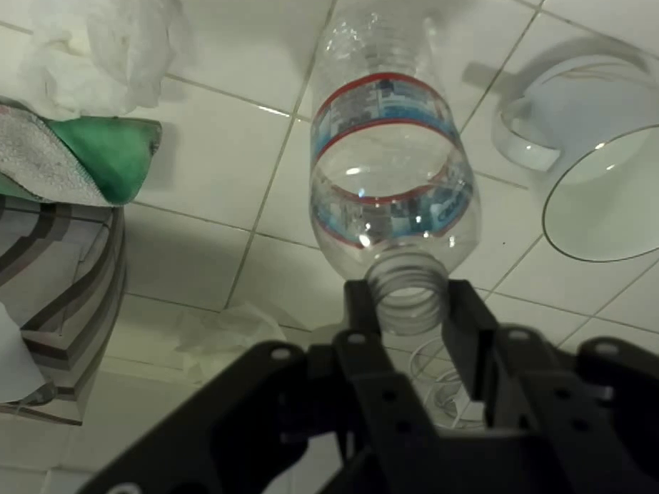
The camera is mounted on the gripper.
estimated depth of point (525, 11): 12.0 inches
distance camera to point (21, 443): 19.4 inches
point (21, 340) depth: 11.8 inches
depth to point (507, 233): 17.1 inches
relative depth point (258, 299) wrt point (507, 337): 14.1 inches
